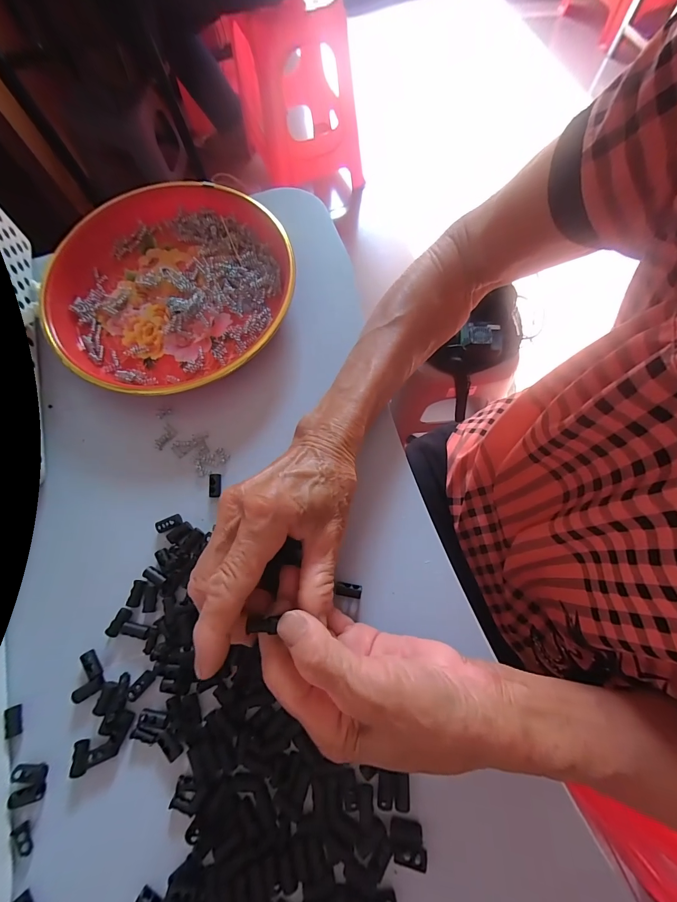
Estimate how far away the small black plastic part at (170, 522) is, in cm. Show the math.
Opposite edges: (155, 530), (182, 518)
Real span: about 2.2 cm
Span in the image = sqrt((182 - 155)^2 + (530 - 518)^2) = 30 px
Focal length: about 350 px
Distance from the camera = focal length * real span / span in the image = 350 * 2.2 / 30 = 25.7 cm
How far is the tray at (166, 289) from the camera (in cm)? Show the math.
Opposite edges: (41, 287), (295, 287)
Real span: about 23.3 cm
Span in the image = 295 - 41 = 254 px
Distance from the camera = focal length * real span / span in the image = 350 * 23.3 / 254 = 32.1 cm
